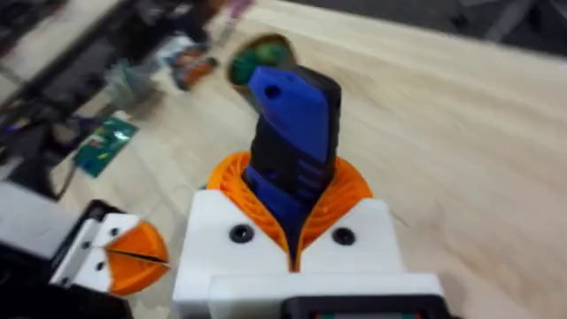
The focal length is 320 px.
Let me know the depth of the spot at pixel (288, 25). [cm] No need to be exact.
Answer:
96 cm.
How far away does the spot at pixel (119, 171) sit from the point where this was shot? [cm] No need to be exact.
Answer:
82 cm.
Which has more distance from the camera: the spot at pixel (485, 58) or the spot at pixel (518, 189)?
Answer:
The spot at pixel (485, 58).
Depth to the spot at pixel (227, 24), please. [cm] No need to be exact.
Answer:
117 cm.
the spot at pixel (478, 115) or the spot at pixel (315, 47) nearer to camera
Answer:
The spot at pixel (478, 115).
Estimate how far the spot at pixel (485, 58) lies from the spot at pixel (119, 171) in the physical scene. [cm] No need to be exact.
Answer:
84 cm.
